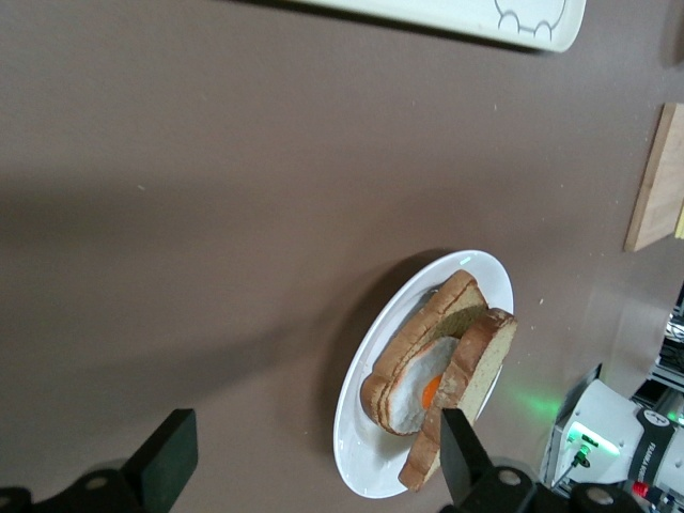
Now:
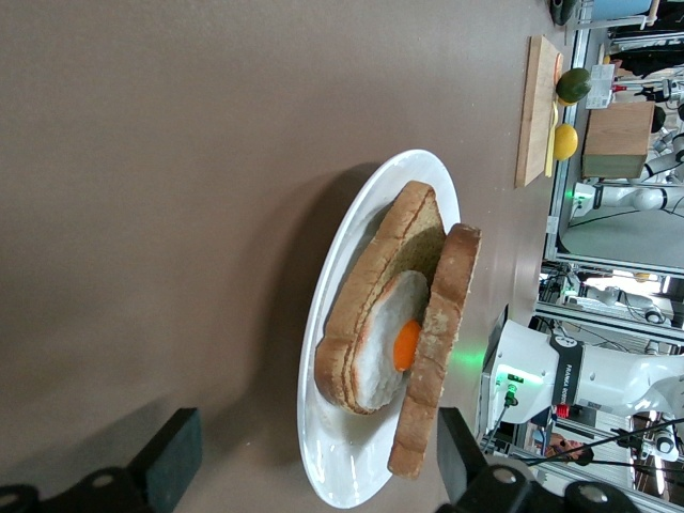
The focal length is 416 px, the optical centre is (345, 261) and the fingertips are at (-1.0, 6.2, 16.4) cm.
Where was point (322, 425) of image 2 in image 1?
[359, 433]
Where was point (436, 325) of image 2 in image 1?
[448, 386]
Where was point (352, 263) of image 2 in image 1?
[403, 324]
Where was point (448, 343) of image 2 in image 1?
[453, 402]
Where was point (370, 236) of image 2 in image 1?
[421, 305]
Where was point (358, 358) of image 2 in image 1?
[392, 394]
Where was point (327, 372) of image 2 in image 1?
[369, 398]
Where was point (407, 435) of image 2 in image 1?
[416, 459]
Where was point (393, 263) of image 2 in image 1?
[433, 330]
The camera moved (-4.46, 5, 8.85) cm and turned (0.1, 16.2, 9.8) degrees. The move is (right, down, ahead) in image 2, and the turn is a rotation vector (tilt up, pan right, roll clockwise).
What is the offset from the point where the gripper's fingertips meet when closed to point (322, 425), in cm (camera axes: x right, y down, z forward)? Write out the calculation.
Same point in image 1: (359, 433)
Lens distortion: small
Without the rotation = (359, 433) rotated by (-0.1, -16.2, -9.8) degrees = (270, 443)
Shift in x = 270 - 322 = -52 px
Pixels from centre = 270 - 345 = -75 px
Depth = (focal length * move right - pixels from centre * move ahead) / shift = (416 * (-4.46) - (-75) * 8.85) / (-52) = (-1855.36 - (-663.75)) / (-52) = -1191.61 / (-52) = 22.9 cm
Right of the camera = (x - centre x) * depth / focal length = (322 - 345) * 22.9 / 416 = -1.3 cm
Down from the camera = (y - centre y) * depth / focal length = (425 - 261) * 22.9 / 416 = 9.0 cm
Offset = (right, down, depth) - fingertips = (-1.3, 9.0, 22.9) - (-1.0, 6.2, 16.4) = (-0.3, 2.8, 6.5) cm
Between the fingers? no
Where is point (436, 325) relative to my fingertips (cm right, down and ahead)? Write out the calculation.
Same point in image 1: (448, 386)
Lens distortion: small
Without the rotation = (448, 386) rotated by (-0.1, -16.2, -9.8) degrees = (348, 374)
Shift in x = 348 - 436 = -88 px
Pixels from centre = 348 - 345 = 3 px
Depth = (focal length * move right - pixels from centre * move ahead) / shift = (416 * (-4.46) - 3 * 8.85) / (-88) = (-1855.36 - 26.55) / (-88) = -1881.91 / (-88) = 21.4 cm
Right of the camera = (x - centre x) * depth / focal length = (436 - 345) * 21.4 / 416 = 4.7 cm
Down from the camera = (y - centre y) * depth / focal length = (325 - 261) * 21.4 / 416 = 3.3 cm
Offset = (right, down, depth) - fingertips = (4.7, 3.3, 21.4) - (-1.0, 6.2, 16.4) = (5.7, -2.9, 5.0) cm
Between the fingers? no
